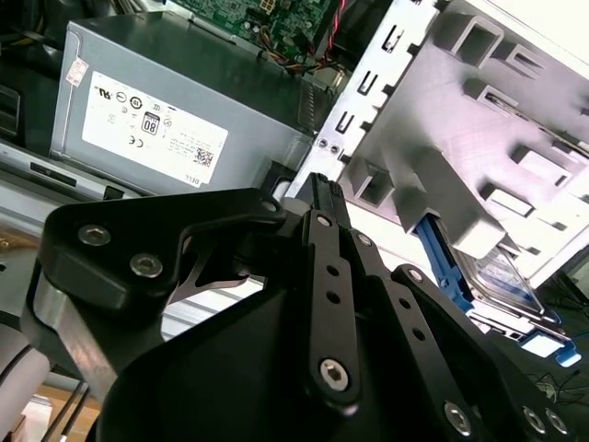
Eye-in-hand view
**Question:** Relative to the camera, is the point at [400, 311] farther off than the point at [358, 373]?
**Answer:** Yes.

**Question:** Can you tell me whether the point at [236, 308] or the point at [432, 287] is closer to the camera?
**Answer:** The point at [236, 308].

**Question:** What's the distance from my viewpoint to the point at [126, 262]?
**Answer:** Roughly 7.3 centimeters.

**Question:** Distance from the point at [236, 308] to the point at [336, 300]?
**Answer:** Roughly 2.3 centimeters.

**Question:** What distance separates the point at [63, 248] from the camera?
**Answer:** Roughly 7.0 centimeters.

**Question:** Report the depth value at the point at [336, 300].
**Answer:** Roughly 8.6 centimeters.

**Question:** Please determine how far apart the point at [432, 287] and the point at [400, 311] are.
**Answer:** Roughly 3.1 centimeters.

